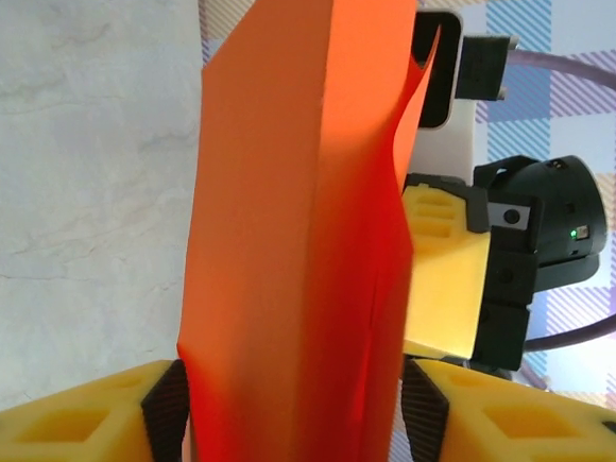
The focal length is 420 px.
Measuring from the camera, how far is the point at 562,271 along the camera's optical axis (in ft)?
0.789

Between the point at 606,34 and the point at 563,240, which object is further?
the point at 606,34

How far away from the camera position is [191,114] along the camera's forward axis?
583 millimetres

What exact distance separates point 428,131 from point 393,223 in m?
0.107

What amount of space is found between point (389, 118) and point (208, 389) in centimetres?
6.5

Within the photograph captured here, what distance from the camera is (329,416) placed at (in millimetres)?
71

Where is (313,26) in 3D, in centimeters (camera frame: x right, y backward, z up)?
(0.1, -6.7, 3.3)

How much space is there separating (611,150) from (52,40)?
2.186 ft

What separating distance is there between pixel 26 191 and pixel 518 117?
606 mm

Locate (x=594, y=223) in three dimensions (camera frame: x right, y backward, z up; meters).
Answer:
(0.148, -0.220, 0.004)

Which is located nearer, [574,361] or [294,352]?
[294,352]

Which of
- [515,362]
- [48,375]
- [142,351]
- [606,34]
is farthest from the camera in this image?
[606,34]

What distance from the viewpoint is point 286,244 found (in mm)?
69

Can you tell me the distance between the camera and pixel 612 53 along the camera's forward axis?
572 mm

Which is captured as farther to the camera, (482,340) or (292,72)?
(482,340)

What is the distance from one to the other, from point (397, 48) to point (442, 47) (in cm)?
9.2

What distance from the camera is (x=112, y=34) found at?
1.319 feet

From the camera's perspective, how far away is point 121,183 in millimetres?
414

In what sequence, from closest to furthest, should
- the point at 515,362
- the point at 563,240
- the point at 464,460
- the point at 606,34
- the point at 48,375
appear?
1. the point at 464,460
2. the point at 515,362
3. the point at 563,240
4. the point at 48,375
5. the point at 606,34

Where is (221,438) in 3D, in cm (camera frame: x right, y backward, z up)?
(-1.7, -8.3, -4.1)

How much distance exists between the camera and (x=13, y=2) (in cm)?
28.7

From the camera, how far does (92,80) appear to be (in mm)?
372

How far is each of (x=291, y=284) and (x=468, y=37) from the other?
0.422ft
